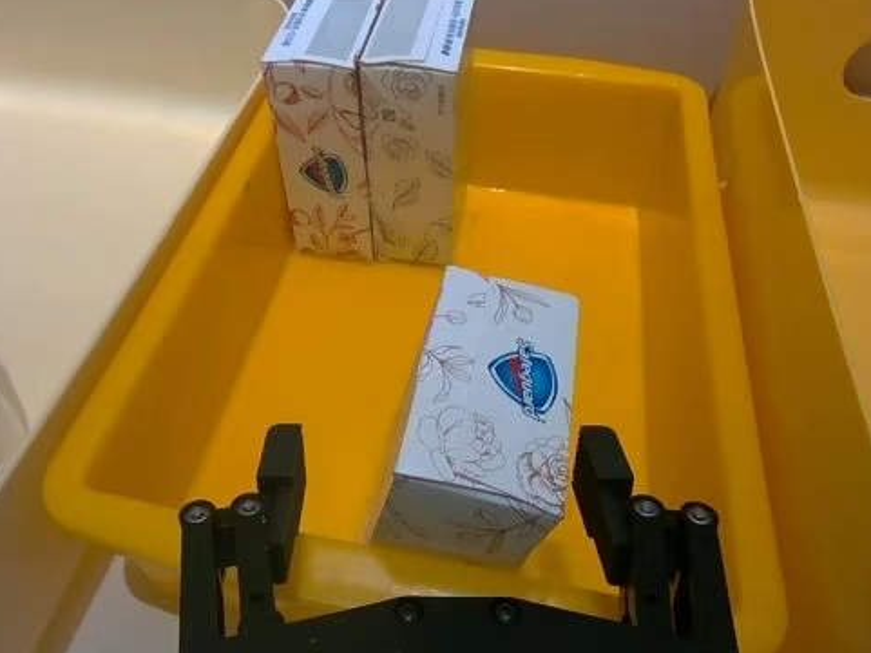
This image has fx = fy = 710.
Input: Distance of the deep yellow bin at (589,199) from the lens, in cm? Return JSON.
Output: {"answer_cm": 34.9}
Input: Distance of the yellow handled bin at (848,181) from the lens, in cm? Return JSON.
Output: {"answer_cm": 34.1}
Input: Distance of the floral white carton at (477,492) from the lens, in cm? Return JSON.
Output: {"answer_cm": 14.2}
